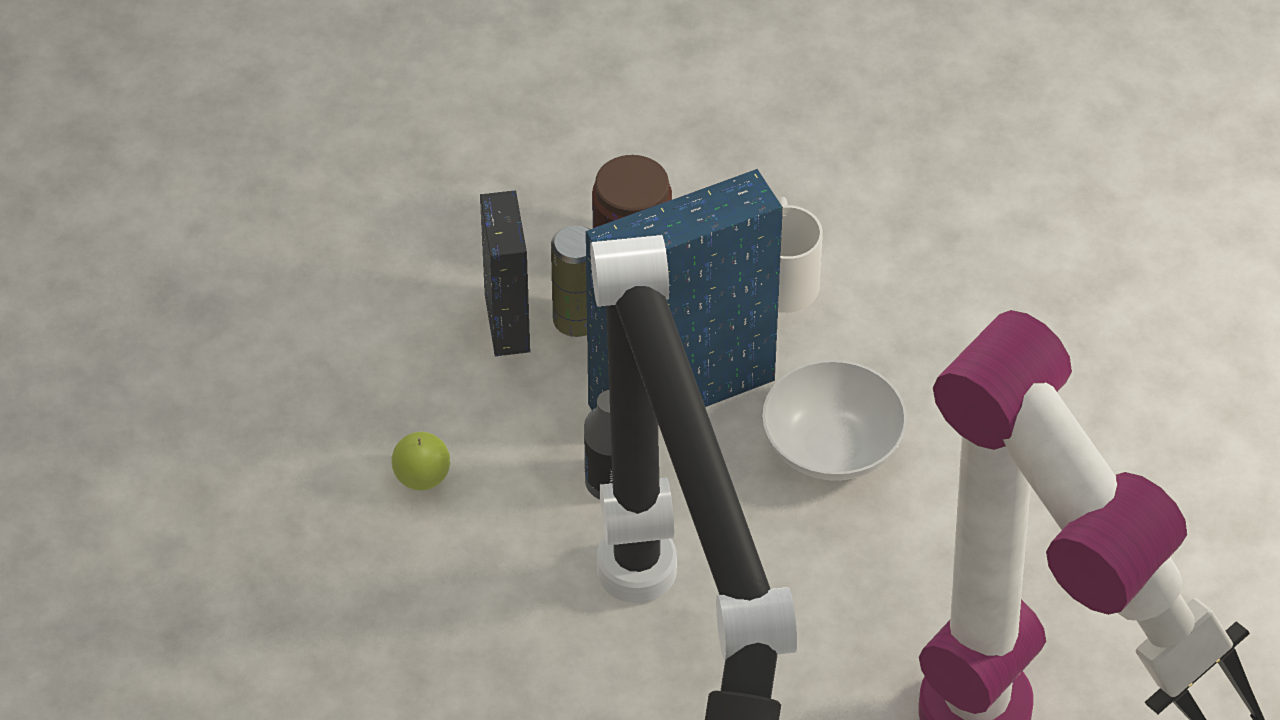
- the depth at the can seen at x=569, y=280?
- 4.19 meters
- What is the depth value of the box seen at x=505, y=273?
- 4.14 meters
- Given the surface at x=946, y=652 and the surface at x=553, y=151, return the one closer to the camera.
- the surface at x=946, y=652
